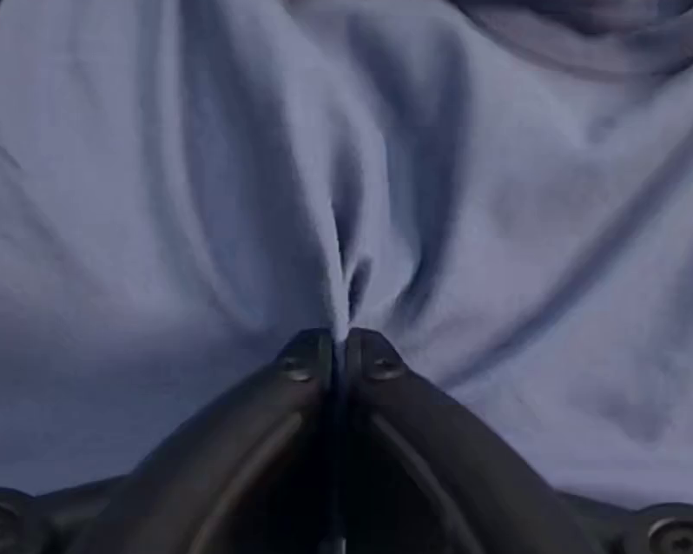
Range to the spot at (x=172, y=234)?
5.2 in.
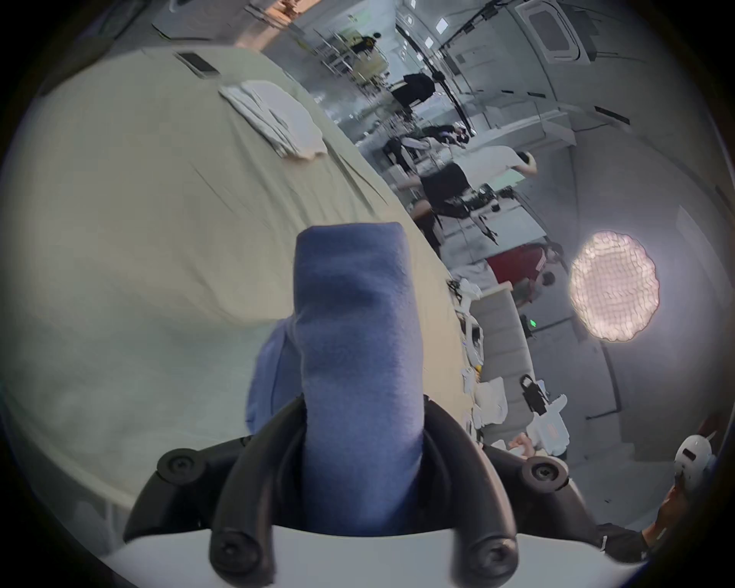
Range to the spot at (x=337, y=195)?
19.2 in.
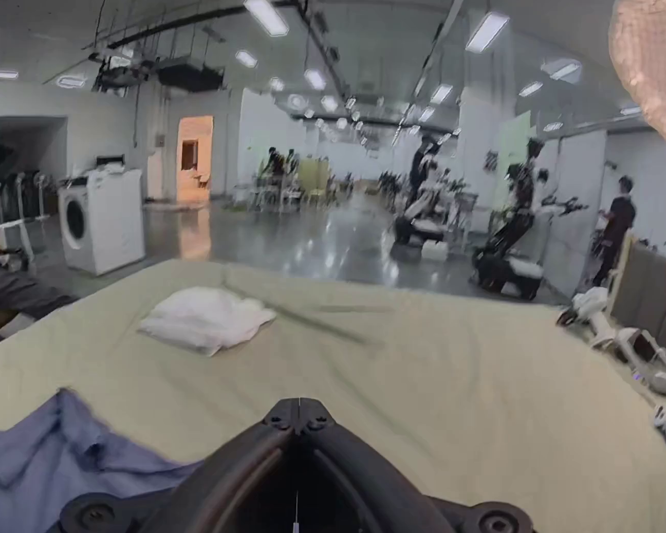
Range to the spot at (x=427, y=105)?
243.3 in.
